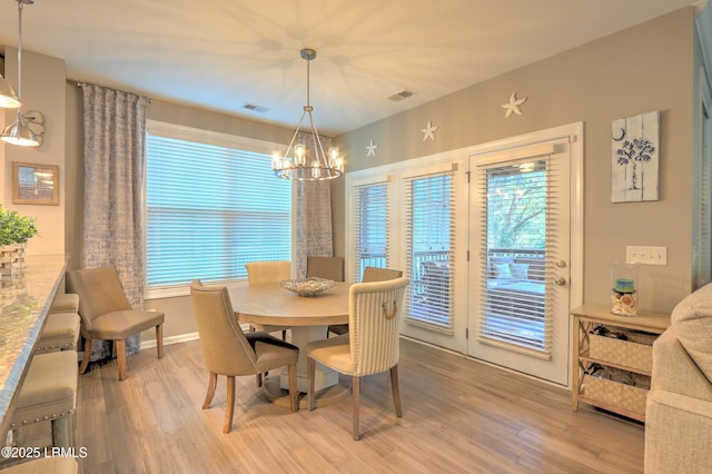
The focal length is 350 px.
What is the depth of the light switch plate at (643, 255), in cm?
243.0
